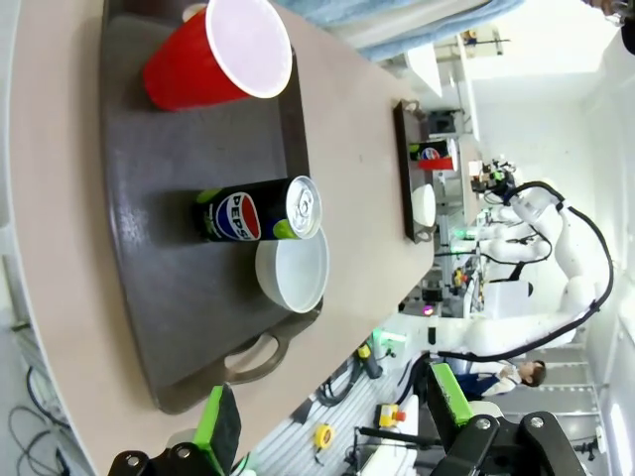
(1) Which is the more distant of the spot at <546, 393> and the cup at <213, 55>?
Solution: spot at <546, 393>
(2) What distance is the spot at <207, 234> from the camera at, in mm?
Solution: 349
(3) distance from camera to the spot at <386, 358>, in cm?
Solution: 116.8
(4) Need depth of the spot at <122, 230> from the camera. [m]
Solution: 0.281
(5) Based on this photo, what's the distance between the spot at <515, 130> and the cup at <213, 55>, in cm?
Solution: 514.4
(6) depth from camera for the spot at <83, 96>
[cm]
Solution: 23.8
